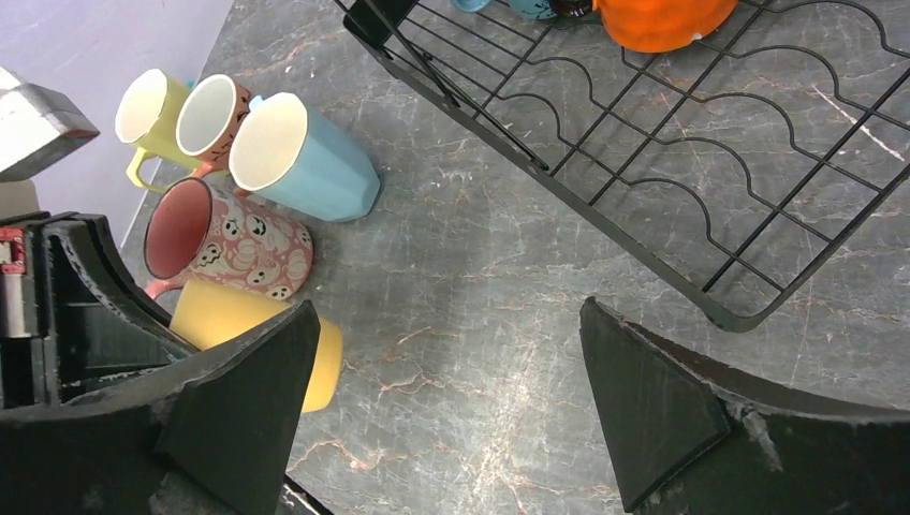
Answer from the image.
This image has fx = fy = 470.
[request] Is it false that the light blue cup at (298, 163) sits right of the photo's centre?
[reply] yes
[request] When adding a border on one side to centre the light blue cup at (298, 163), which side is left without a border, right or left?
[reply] right
